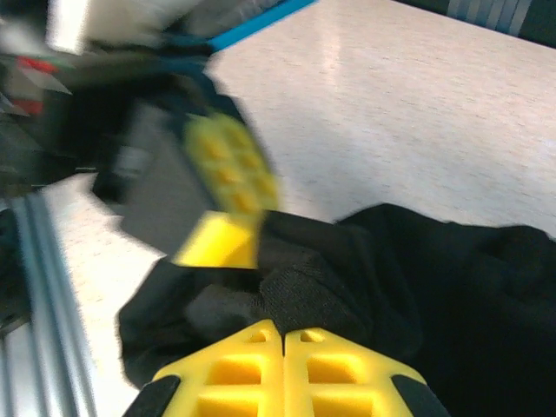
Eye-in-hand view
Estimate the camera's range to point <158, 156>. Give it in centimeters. About 11.7 cm
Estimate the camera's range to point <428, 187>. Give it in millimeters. About 376 mm
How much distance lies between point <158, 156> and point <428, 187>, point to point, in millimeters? About 332 mm
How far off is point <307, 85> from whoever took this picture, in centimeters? About 53.3 cm
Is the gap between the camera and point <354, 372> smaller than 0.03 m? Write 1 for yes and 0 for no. 0
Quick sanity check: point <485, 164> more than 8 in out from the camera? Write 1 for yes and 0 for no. 1
